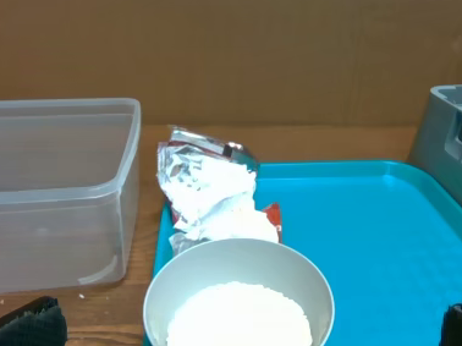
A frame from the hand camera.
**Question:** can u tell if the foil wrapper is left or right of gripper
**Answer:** left

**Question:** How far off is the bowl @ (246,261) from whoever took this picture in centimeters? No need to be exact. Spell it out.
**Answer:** thirty centimetres

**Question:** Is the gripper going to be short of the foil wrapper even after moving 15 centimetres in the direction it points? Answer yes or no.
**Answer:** yes

